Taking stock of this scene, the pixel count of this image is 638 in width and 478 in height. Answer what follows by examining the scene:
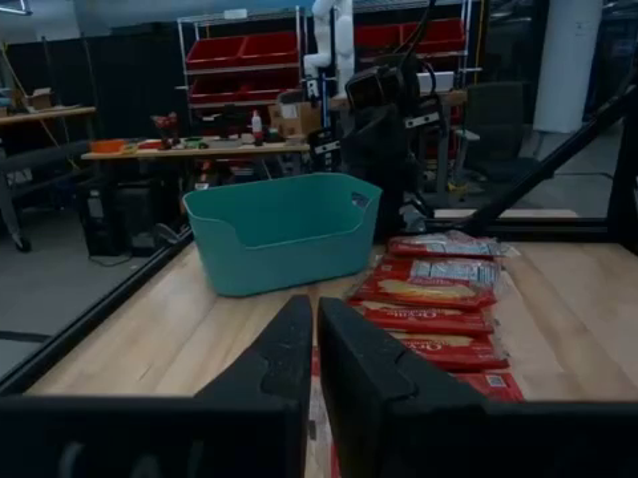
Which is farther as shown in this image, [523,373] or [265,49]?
[265,49]

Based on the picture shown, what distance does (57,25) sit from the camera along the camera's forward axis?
12.567 feet

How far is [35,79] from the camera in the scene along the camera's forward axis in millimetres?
3793

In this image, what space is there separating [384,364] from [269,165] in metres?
3.07

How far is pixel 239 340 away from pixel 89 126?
12.364 ft

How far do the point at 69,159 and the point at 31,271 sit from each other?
3.187 ft

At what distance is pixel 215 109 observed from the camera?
338.0cm

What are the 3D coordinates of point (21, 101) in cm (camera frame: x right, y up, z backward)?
(-243.5, 113.1, -330.9)

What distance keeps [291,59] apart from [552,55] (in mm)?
2526

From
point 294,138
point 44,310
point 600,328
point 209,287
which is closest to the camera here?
point 600,328

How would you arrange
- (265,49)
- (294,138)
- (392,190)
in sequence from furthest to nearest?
(265,49)
(294,138)
(392,190)

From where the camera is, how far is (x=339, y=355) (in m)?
0.08

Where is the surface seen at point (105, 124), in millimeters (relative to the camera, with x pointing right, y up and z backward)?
(-1939, 1046, -3749)

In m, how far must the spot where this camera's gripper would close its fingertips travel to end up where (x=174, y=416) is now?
0.08

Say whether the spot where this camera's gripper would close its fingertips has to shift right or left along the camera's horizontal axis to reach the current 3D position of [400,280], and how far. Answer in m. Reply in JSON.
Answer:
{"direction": "right", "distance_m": 0.105}

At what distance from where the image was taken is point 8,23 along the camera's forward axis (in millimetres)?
3767

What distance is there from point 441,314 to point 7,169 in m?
3.36

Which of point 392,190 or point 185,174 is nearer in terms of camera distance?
point 392,190

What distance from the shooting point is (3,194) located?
287.9cm

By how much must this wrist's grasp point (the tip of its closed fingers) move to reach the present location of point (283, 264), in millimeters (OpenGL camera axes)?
(-48, -14, -463)

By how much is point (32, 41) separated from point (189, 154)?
8.288 feet

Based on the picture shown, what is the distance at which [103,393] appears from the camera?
1.292 feet

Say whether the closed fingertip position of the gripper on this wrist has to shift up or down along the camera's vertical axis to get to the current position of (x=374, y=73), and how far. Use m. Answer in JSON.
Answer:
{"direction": "up", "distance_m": 0.237}

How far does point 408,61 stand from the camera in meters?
0.60

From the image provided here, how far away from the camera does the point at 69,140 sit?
134.03 inches

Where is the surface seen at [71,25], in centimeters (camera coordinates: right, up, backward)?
(-232.8, 200.7, -383.7)

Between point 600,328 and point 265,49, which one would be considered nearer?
point 600,328
